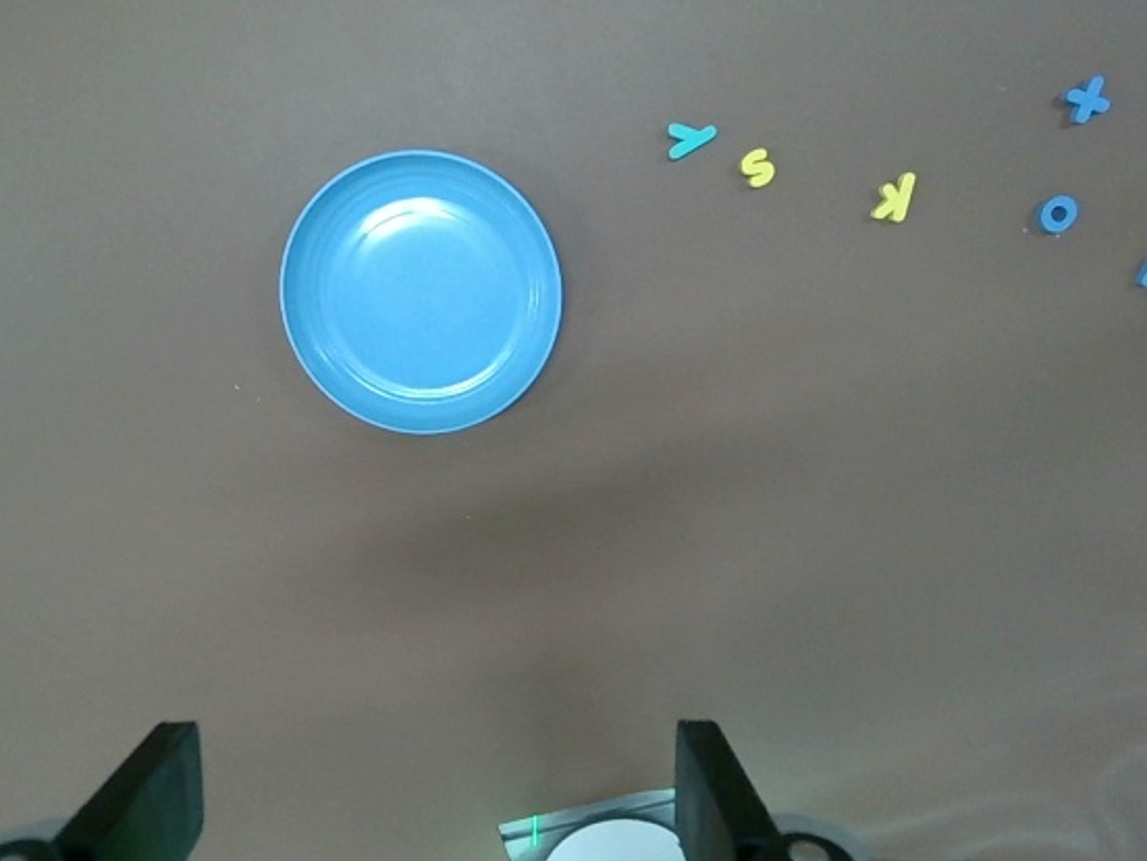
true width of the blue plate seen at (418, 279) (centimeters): 19.5
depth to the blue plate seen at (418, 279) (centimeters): 57.9
